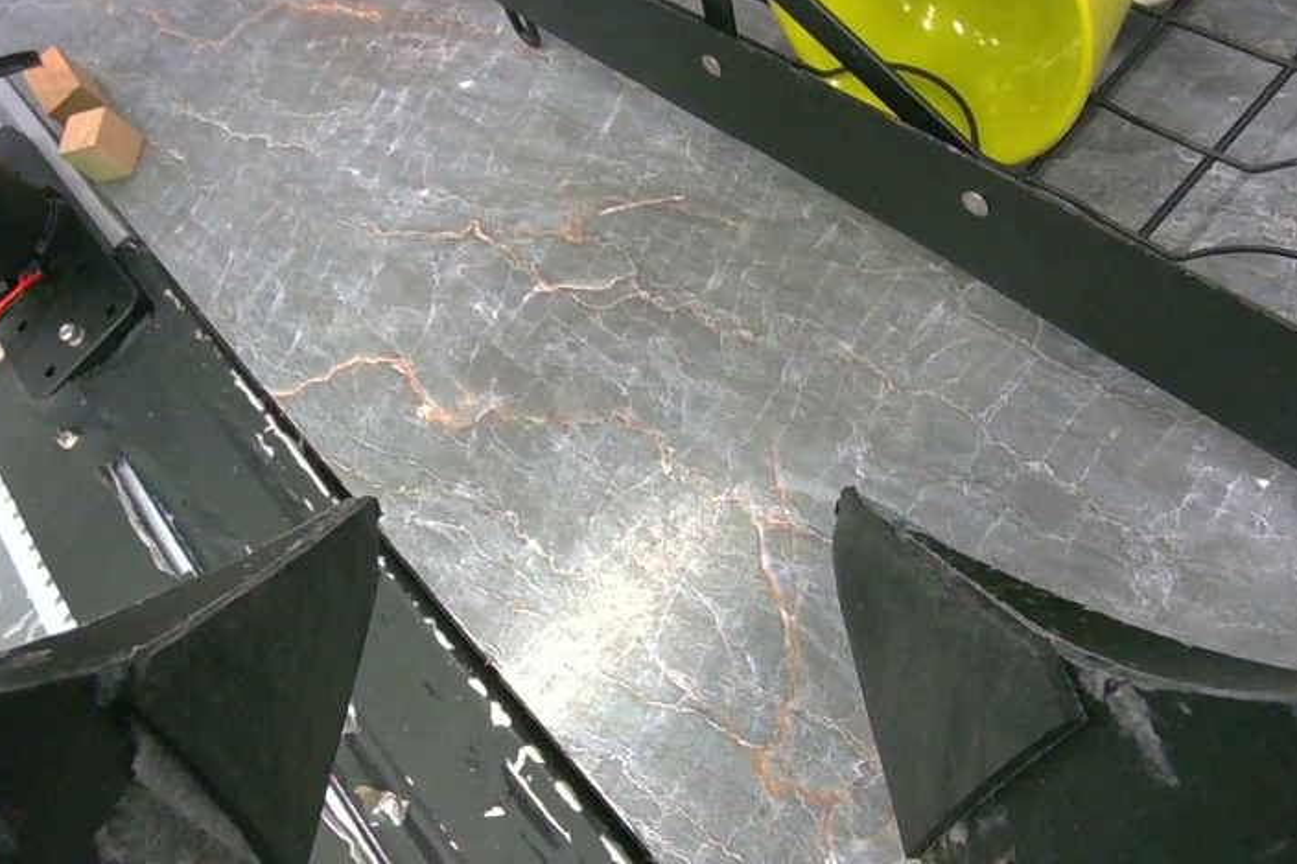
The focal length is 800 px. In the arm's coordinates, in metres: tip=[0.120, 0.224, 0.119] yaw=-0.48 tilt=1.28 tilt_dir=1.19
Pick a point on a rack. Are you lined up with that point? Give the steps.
Rack: at (1146, 288)
Going straight down, the gripper lands at: (719, 605)
Offset right in the picture ≈ 0.114 m
Offset up in the picture ≈ 0.057 m
Picture right, in the arm's axes = (cos(yaw), sin(yaw)) = (cos(-0.48), sin(-0.48)) = (0.887, -0.462)
Picture up, in the arm's axes = (-sin(yaw), cos(yaw)) = (0.462, 0.887)
Move = offset right × picture right + offset up × picture up = 0.114 × (0.887, -0.462) + 0.057 × (0.462, 0.887) = (0.127, -0.002) m
Target = tip + move = (0.120, 0.224) + (0.127, -0.002) = (0.247, 0.222) m
Length of the move = √(0.127² + (-0.002)²) = 0.127 m
Lined up (within 0.02 m)? 0.127 ≥ 0.02, so no
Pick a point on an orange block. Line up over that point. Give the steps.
Orange block: at (98, 146)
Going straight down, the gripper lands at: (719, 605)
Offset right in the picture ≈ -0.304 m
Offset up in the picture ≈ 0.241 m
Picture right, in the arm's axes = (cos(yaw), sin(yaw)) = (cos(-0.48), sin(-0.48)) = (0.887, -0.462)
Picture up, in the arm's axes = (-sin(yaw), cos(yaw)) = (0.462, 0.887)
Move = offset right × picture right + offset up × picture up = -0.304 × (0.887, -0.462) + 0.241 × (0.462, 0.887) = (-0.158, 0.354) m
Target = tip + move = (0.120, 0.224) + (-0.158, 0.354) = (-0.038, 0.578) m
Length of the move = √((-0.158)² + 0.354²) = 0.388 m
Lined up to begin with (within 0.02 m)? 0.388 ≥ 0.02, so no
